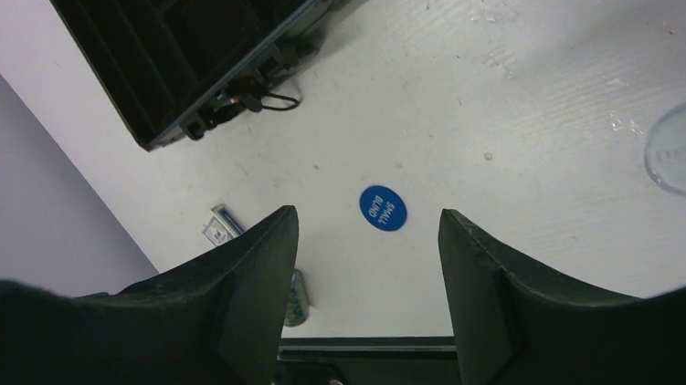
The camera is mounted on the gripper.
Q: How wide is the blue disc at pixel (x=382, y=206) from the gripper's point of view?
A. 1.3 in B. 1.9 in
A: B
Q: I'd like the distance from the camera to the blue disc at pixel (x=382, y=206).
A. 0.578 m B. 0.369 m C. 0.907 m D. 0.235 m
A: B
